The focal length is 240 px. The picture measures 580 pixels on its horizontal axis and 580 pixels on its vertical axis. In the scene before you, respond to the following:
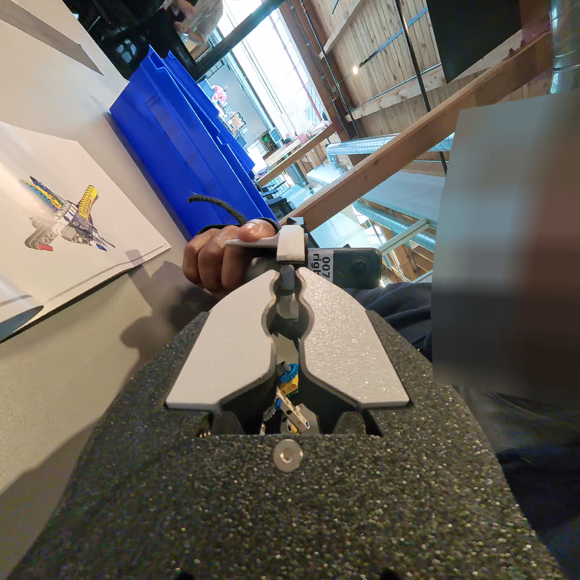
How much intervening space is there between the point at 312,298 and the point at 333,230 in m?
4.611

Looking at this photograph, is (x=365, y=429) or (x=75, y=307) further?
(x=75, y=307)

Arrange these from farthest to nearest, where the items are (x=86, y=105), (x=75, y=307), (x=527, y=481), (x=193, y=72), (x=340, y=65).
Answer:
(x=340, y=65) → (x=193, y=72) → (x=86, y=105) → (x=527, y=481) → (x=75, y=307)

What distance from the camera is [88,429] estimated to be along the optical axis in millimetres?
118

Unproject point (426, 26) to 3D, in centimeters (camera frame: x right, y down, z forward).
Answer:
(160.1, -308.8, 285.1)

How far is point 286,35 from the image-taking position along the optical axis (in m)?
4.805

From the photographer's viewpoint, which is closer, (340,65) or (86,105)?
(86,105)

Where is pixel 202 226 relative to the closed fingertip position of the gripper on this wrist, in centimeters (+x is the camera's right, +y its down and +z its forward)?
(-12.4, -8.1, 20.1)

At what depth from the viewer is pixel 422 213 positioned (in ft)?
10.940

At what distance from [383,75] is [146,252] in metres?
5.400

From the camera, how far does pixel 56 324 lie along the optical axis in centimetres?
13.2

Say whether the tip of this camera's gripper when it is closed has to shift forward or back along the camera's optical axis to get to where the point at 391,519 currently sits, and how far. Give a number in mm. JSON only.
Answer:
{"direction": "back", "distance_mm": 103}

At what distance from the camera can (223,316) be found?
9.3 cm

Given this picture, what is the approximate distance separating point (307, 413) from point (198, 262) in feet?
0.859

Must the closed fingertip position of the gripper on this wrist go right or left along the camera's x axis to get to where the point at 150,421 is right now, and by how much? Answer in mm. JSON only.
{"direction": "left", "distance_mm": 33}

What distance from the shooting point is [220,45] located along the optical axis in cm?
116.4

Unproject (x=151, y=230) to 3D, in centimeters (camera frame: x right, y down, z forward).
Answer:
(-15.0, -6.4, 26.3)

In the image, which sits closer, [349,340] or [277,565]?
[277,565]

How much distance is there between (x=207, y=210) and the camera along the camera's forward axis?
0.338 m

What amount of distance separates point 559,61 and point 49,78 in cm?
229.3

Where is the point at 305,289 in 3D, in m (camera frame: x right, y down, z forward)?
(0.007, 0.000, 0.108)

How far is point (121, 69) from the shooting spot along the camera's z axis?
161.6 cm

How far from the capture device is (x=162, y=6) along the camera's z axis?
5.239ft

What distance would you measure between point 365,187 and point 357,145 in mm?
3312

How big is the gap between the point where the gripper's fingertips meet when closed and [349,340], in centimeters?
7.1

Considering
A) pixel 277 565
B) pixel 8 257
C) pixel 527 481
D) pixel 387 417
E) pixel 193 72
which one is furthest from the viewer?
pixel 193 72

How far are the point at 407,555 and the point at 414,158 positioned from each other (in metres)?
2.160
